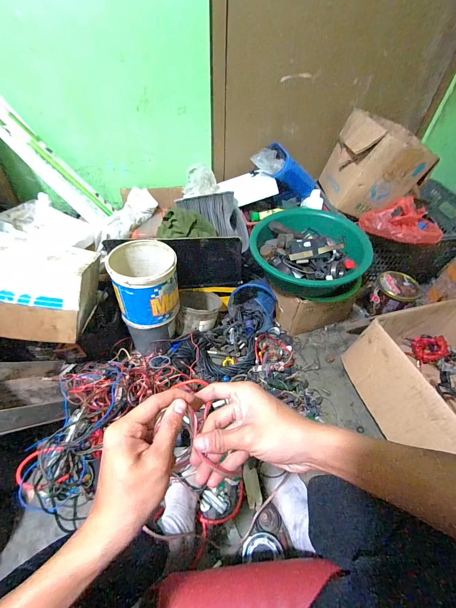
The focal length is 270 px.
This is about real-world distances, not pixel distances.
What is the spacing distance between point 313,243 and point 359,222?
8.00 inches

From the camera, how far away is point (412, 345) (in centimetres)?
90.5

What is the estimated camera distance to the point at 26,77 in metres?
0.74

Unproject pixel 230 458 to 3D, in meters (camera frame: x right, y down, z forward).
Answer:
(0.002, 0.162, 0.281)

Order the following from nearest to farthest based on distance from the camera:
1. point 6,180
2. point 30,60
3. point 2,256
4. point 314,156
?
point 2,256, point 30,60, point 6,180, point 314,156

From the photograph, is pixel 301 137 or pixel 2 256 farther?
pixel 301 137

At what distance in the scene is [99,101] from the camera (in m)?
0.82

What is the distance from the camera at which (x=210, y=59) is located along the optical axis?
0.81 metres

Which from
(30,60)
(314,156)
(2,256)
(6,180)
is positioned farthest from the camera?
(314,156)

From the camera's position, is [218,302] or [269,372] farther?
[218,302]

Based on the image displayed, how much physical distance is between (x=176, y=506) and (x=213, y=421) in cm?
43.3

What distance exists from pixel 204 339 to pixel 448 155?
1.52m

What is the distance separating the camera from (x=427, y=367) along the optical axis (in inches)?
35.37

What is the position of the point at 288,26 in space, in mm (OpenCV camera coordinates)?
(179, -822, 792)

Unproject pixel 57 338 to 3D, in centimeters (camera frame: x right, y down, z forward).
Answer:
(-41.8, 8.4, 65.4)

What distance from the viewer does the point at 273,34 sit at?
0.80 meters

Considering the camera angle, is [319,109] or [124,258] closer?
[124,258]

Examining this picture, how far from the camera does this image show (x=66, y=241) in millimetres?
808

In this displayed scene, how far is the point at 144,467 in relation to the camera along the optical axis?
0.23 metres

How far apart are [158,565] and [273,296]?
753 millimetres

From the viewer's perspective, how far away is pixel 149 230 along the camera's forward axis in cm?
97.4

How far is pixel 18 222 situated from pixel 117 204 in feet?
1.09

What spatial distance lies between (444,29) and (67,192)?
1309 mm
